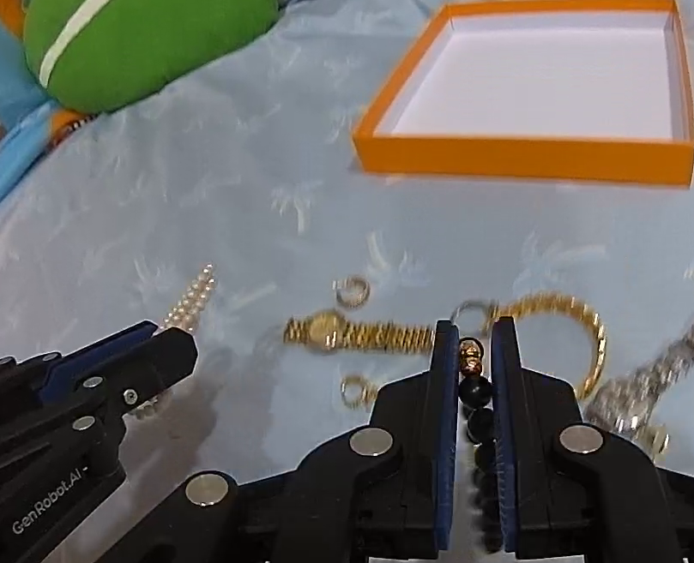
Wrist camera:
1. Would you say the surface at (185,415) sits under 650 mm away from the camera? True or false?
true
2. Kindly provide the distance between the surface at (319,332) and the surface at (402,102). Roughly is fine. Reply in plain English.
approx 200 mm
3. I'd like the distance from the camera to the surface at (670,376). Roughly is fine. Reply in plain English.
Estimated at 186 mm.
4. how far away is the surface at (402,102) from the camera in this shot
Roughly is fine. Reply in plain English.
I'd say 376 mm.
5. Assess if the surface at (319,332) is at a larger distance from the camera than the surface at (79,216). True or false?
false
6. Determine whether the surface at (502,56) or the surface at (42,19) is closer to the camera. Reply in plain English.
The surface at (502,56), it seems.
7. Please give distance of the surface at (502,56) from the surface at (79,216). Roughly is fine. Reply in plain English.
403 mm
